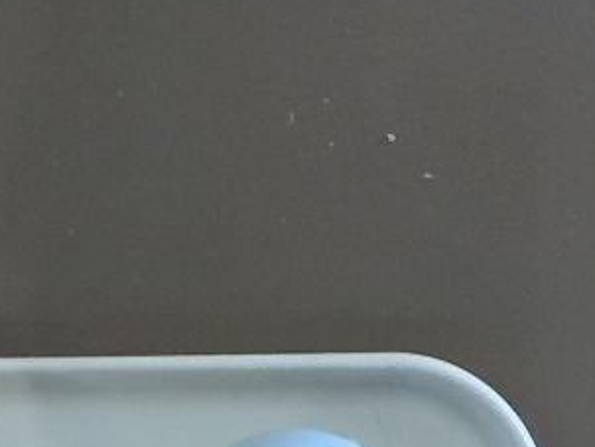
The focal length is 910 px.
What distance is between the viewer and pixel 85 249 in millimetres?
236

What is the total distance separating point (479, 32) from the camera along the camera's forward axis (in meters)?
0.219

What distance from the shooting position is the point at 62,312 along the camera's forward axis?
0.779 feet

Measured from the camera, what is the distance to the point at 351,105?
224 millimetres

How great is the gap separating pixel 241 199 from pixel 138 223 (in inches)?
1.06

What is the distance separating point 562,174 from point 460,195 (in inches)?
0.99

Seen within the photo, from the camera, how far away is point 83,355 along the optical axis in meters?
0.237

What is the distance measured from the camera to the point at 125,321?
234mm

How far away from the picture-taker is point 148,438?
23.1 centimetres

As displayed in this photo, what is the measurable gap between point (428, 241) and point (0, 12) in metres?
0.124

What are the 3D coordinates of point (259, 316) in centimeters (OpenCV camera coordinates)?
(-0.9, 2.3, 22.8)

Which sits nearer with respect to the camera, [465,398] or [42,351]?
[465,398]

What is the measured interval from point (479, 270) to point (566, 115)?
0.043 meters

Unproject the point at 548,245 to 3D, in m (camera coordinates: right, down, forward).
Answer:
(0.061, 0.005, 0.216)

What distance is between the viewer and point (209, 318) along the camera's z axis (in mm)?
231

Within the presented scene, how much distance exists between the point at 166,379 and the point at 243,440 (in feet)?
0.080

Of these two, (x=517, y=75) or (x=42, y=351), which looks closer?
(x=517, y=75)

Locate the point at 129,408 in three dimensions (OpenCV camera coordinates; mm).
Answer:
(-42, 46, 232)

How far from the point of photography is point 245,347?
0.752 ft

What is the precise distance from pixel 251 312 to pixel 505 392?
0.215ft
